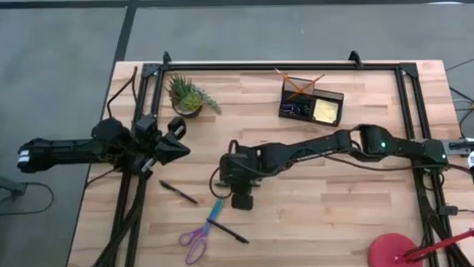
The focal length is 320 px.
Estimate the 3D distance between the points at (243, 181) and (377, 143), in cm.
38.6
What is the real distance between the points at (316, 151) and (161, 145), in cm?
37.7
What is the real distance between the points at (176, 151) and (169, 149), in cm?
1.9
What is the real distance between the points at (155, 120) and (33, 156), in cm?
34.9
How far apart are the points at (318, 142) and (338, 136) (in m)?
0.049
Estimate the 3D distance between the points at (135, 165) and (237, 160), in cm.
23.7
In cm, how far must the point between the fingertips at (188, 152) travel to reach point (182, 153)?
1.5
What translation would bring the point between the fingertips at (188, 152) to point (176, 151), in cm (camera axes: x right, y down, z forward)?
-2.9, -0.3, -0.4
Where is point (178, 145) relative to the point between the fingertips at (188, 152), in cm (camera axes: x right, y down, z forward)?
-2.8, -1.6, 1.1
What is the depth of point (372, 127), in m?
0.776
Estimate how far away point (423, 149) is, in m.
0.876
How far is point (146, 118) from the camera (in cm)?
79.0
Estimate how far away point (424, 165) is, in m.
0.907
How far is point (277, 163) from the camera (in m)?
0.794
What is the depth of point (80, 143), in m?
0.853
